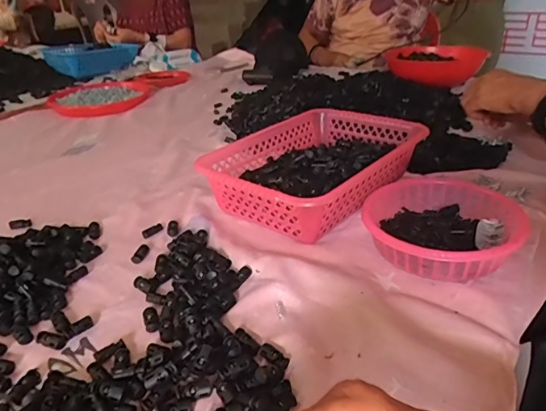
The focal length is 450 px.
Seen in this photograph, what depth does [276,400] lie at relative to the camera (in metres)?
0.351

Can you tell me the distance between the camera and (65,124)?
3.192ft

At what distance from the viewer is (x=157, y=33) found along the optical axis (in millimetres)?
1685

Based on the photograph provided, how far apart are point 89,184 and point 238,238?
1.021 ft

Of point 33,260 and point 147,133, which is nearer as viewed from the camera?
point 33,260

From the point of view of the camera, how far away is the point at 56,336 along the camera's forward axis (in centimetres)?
42.2

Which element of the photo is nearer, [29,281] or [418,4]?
[29,281]

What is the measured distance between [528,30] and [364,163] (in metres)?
1.645

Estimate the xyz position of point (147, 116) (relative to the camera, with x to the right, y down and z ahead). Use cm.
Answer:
(-27.9, -19.6, 100.4)

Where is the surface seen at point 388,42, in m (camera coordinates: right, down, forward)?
(0.347, -0.487, 1.354)

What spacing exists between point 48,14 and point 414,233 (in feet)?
7.365

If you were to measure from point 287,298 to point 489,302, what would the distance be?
19.7 cm

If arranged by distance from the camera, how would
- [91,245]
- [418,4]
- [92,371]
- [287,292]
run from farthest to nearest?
1. [418,4]
2. [91,245]
3. [287,292]
4. [92,371]

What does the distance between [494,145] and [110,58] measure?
1150 mm

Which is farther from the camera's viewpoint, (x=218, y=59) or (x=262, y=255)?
(x=218, y=59)

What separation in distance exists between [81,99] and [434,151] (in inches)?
32.43

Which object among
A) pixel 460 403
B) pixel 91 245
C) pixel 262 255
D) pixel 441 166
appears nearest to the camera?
pixel 460 403

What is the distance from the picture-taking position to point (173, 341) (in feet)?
1.348

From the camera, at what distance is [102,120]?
98.4 cm

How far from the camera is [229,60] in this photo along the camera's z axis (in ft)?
4.769

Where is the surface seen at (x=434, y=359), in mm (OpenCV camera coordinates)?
(135, 129, 380)

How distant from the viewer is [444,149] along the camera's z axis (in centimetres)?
72.1

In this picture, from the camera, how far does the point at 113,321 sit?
17.54 inches
